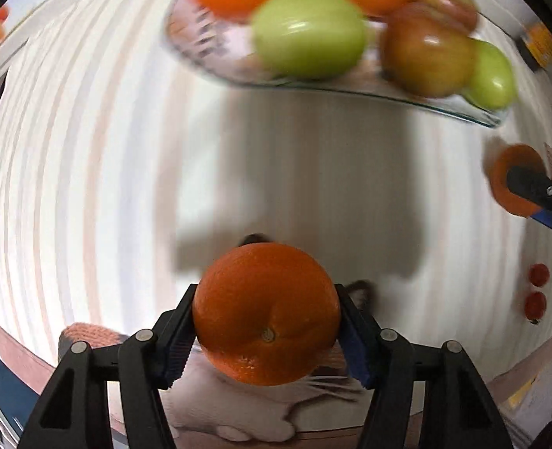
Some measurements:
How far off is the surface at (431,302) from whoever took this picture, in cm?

14.0 centimeters.

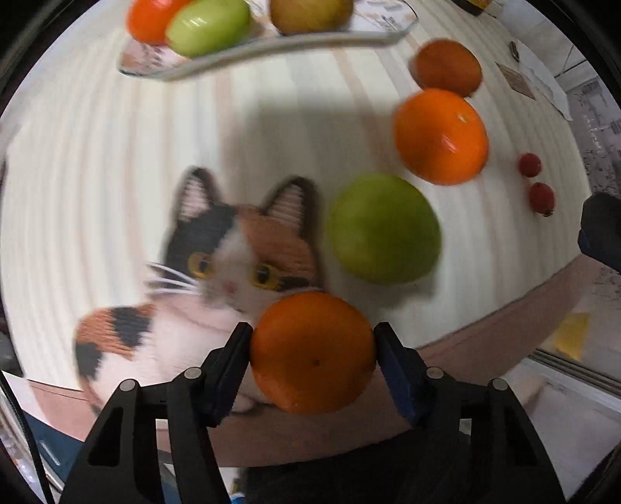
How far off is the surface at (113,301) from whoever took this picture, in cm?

13.6 centimeters.

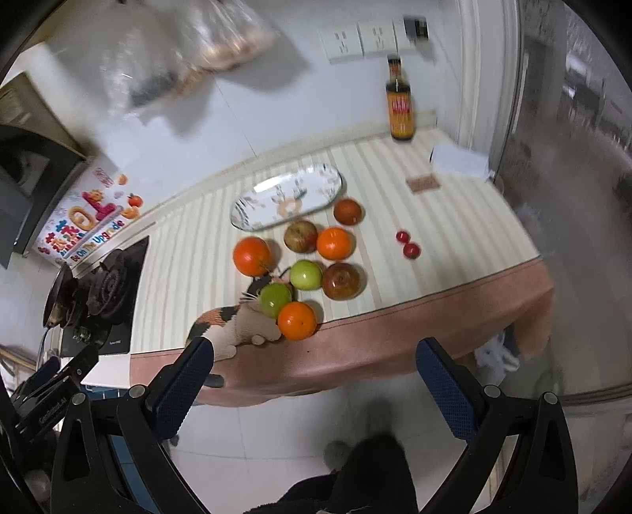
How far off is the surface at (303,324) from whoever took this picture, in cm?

36.7 centimeters.

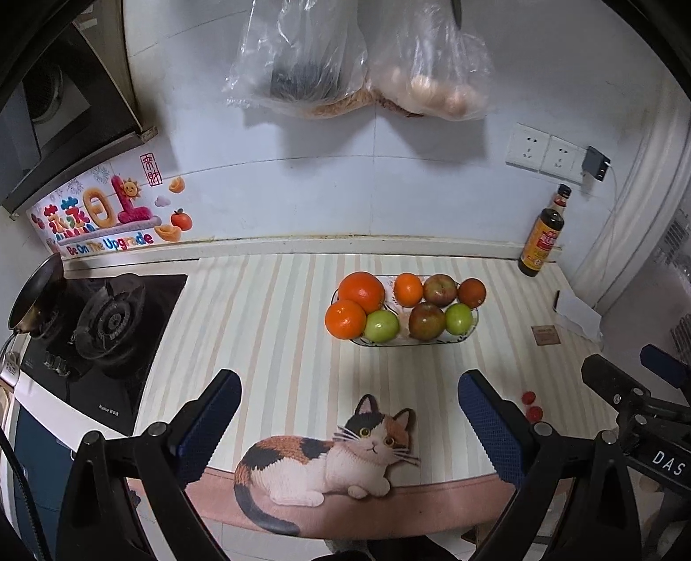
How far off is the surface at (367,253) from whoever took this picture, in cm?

61.3 centimeters.

